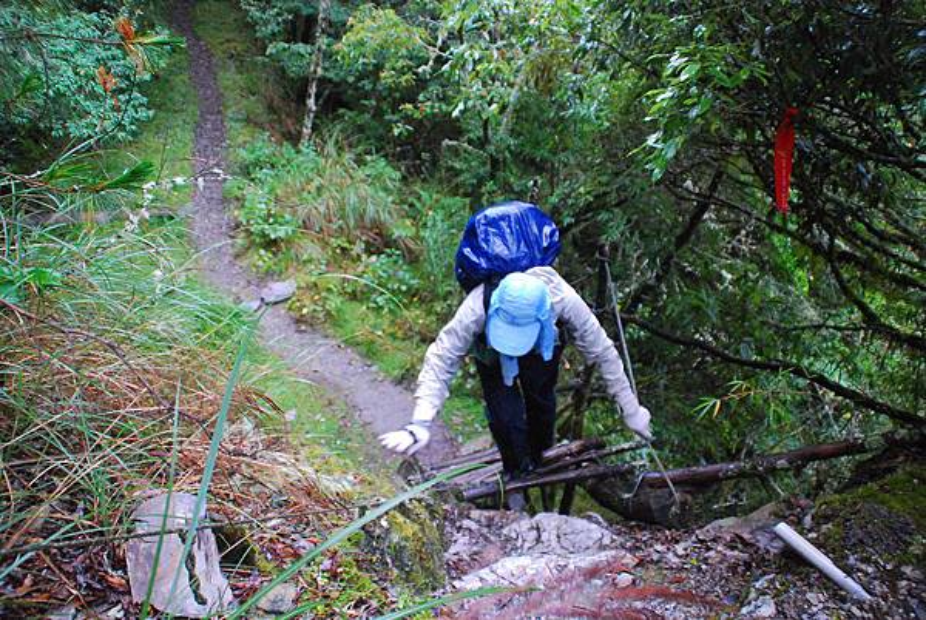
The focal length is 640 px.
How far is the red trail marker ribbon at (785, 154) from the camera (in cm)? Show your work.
Endpoints: (788, 107), (779, 212)
Actual size ≈ 38.1 cm
Apparent size = sqrt((788 - 779)^2 + (212 - 107)^2) = 105 px
Distance from the camera = focal length * actual size / apparent size = 640 * 38.1 / 105 = 232.2 cm
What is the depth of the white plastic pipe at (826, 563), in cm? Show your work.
Endpoints: (774, 524), (868, 600)
Actual size ≈ 38.5 cm
Apparent size = sqrt((868 - 774)^2 + (600 - 524)^2) = 121 px
Distance from the camera = focal length * actual size / apparent size = 640 * 38.5 / 121 = 203.6 cm
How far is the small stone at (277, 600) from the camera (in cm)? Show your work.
Endpoints: (263, 611), (295, 583)
Actual size ≈ 11.1 cm
Apparent size = sqrt((295 - 263)^2 + (611 - 583)^2) = 43 px
Distance from the camera = focal length * actual size / apparent size = 640 * 11.1 / 43 = 165.2 cm
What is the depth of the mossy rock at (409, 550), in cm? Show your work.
Endpoints: (421, 496), (421, 593)
Actual size ≈ 32.4 cm
Apparent size = 593 - 496 = 97 px
Distance from the camera = focal length * actual size / apparent size = 640 * 32.4 / 97 = 213.8 cm
